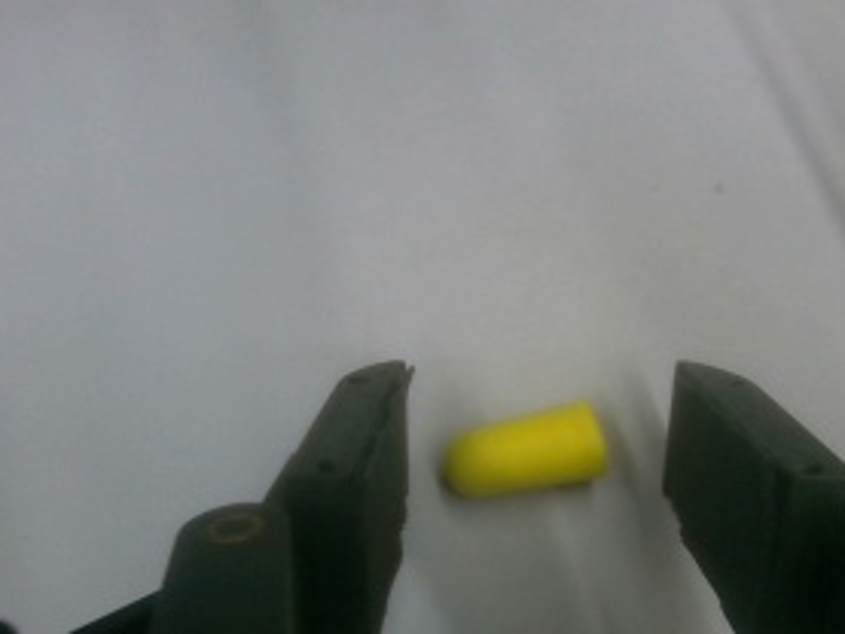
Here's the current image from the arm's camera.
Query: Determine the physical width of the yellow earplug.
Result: 1.1 cm.
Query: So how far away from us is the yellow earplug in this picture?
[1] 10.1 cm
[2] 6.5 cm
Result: [1] 10.1 cm
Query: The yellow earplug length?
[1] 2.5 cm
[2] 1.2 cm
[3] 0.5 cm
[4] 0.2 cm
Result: [1] 2.5 cm
